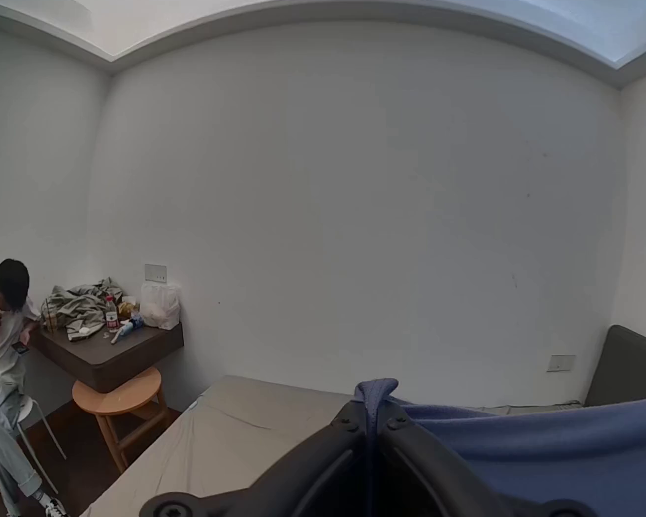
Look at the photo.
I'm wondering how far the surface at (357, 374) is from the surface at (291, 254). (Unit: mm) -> It's about 623 millimeters.
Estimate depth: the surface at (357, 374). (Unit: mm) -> 1217 millimeters or so.
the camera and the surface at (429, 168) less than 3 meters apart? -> Yes.
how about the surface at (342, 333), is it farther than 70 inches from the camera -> No.
